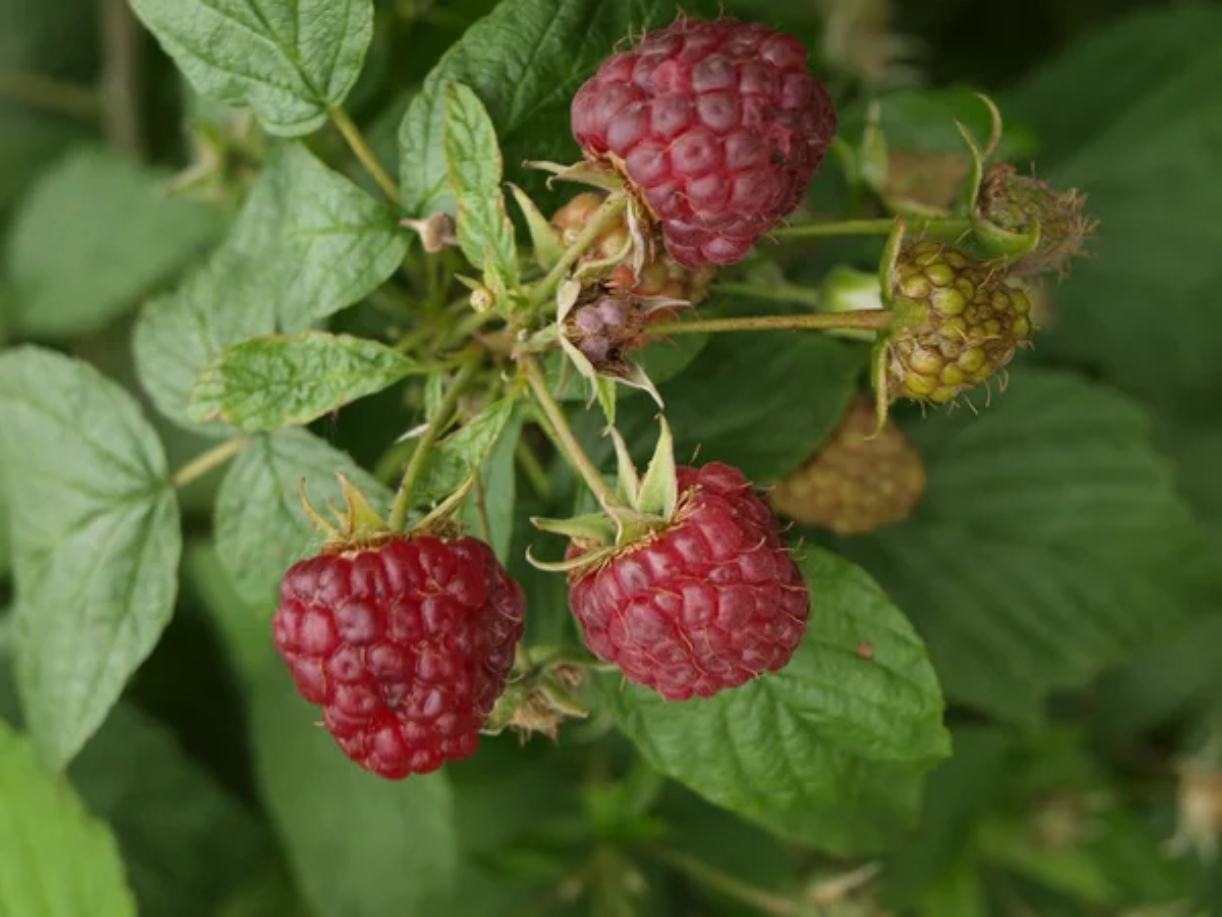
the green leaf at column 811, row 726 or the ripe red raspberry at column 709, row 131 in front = The ripe red raspberry
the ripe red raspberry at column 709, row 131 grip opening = 1.7 cm
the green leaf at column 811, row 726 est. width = 2.4 cm
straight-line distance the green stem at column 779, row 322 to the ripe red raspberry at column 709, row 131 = 1.6 cm
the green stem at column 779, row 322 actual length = 1.8 cm
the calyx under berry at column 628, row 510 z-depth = 14.4 cm
